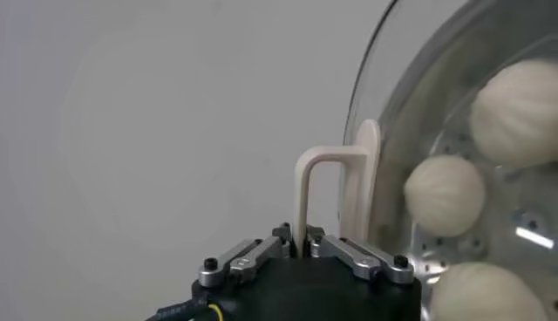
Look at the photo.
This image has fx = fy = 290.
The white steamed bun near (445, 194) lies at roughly 26.5 cm from the camera.
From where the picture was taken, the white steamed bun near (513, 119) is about 22.1 cm away.
